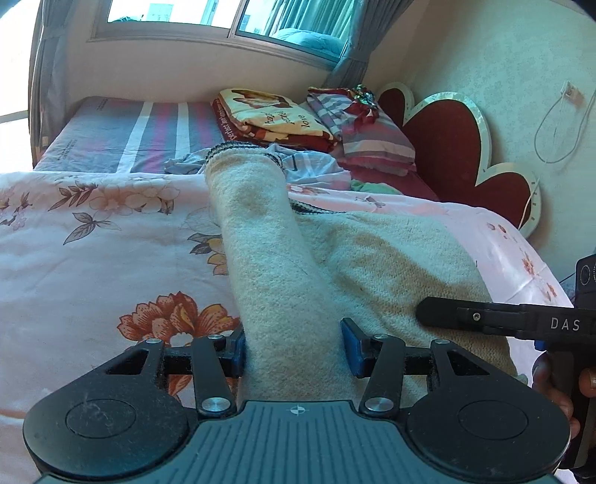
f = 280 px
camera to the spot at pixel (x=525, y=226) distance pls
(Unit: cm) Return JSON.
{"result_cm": 104.3}
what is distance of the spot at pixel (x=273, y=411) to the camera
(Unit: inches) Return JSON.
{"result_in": 2.5}
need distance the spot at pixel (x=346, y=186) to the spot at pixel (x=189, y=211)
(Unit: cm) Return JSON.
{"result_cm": 74.6}
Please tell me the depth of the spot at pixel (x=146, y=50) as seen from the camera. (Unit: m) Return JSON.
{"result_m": 1.028}
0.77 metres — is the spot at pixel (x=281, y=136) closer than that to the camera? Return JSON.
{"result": false}
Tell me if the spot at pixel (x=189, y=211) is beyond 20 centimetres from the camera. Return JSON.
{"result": true}
